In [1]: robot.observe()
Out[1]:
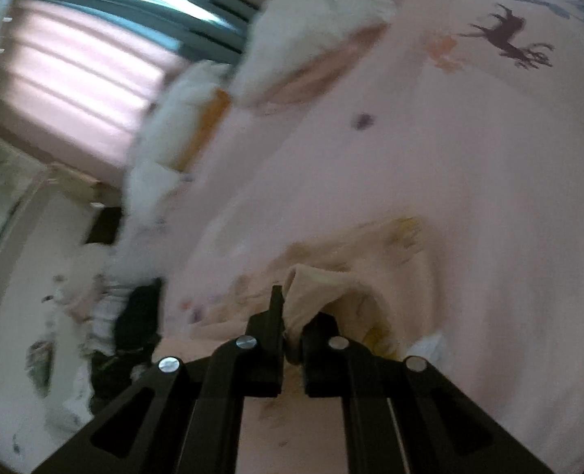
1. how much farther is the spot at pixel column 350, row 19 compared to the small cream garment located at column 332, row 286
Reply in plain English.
I'd say 91 millimeters.
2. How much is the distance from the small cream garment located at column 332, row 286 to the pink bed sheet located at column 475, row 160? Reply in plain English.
Approximately 122 millimeters.
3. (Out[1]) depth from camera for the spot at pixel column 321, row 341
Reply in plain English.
Roughly 82 millimeters.
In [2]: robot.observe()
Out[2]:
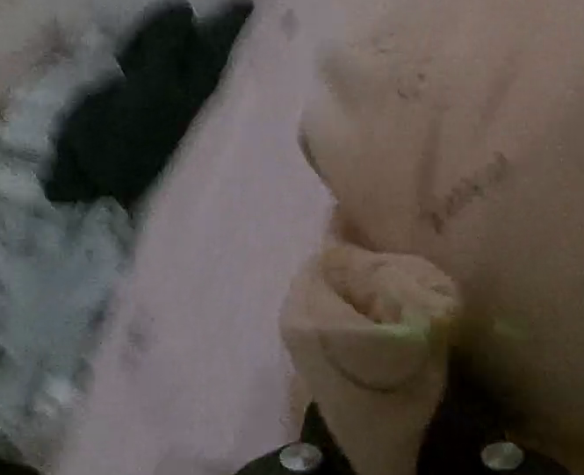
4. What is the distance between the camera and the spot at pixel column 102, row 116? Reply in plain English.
Approximately 626 millimeters.
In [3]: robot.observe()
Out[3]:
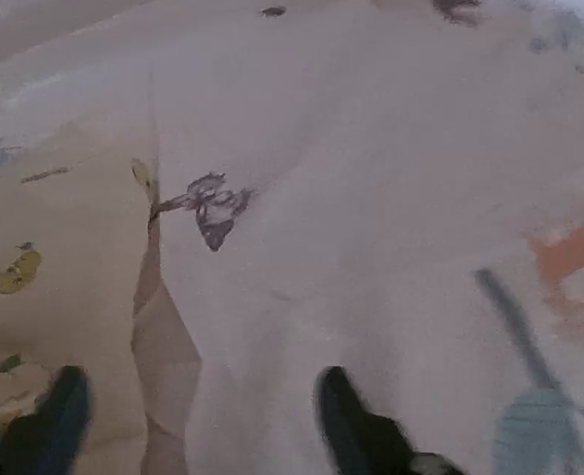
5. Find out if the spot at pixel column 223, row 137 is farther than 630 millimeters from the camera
No
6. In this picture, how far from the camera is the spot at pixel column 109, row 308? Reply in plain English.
It's roughly 172 millimeters from the lens.
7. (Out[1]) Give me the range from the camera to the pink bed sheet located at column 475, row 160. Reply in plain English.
It's about 124 millimeters away.
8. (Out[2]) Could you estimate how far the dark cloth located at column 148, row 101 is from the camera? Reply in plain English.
587 millimeters from the camera.
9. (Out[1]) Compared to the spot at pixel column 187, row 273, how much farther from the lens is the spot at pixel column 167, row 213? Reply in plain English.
It's 134 millimeters deeper.
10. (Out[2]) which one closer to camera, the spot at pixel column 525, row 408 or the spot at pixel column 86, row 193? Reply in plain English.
That would be the spot at pixel column 525, row 408.
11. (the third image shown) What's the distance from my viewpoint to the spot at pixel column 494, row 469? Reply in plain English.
It's 127 millimeters away.
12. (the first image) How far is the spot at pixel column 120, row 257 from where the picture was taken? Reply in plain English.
918 millimeters, roughly.
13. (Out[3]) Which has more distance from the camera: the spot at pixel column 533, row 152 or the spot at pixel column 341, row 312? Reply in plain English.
The spot at pixel column 533, row 152, I'd say.
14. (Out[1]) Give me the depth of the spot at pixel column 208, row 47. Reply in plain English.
It's 858 millimeters away.
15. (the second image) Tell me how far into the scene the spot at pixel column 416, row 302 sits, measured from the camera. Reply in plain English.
About 95 millimeters.
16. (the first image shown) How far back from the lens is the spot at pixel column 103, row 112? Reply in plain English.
Estimated at 1024 millimeters.
